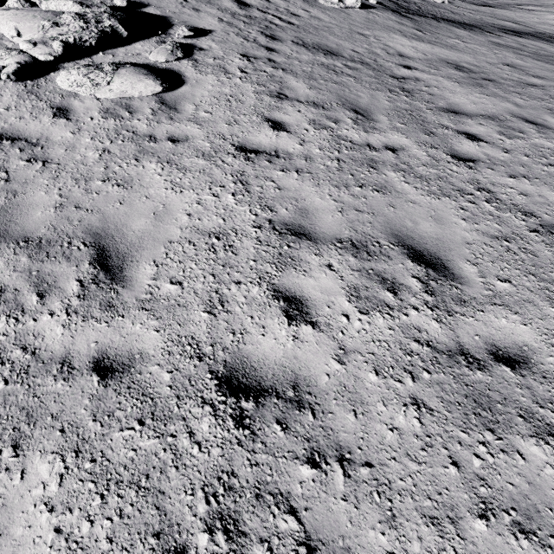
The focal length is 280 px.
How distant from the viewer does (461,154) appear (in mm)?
5469

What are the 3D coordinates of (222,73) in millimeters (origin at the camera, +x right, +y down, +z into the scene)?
(-1318, -4965, 6746)

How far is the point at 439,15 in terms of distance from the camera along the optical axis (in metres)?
15.8

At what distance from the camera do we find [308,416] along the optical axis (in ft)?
8.29

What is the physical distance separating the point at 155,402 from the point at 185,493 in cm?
78

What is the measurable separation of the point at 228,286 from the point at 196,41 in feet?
26.8

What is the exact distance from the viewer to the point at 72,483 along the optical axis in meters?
2.18

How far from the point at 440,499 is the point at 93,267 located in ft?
13.8

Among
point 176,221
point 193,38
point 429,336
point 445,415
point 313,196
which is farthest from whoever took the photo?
point 193,38

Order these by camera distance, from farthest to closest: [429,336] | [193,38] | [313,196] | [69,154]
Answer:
[193,38], [69,154], [313,196], [429,336]

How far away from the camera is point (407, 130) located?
5.85 meters

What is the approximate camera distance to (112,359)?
9.23ft

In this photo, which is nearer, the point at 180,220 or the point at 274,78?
the point at 180,220

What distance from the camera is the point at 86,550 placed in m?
1.95

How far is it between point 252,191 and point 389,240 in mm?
2184

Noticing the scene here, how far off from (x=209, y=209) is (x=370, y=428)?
11.1 feet

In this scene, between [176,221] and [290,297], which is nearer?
[290,297]

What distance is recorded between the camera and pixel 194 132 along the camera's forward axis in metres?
5.30

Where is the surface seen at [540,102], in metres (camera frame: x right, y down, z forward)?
(6.89, -4.56, 7.24)

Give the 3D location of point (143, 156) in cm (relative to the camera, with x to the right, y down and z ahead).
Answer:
(-232, -209, 480)

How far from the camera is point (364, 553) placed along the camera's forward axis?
1971mm

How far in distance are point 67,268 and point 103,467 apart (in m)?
2.35

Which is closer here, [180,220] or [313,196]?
[180,220]
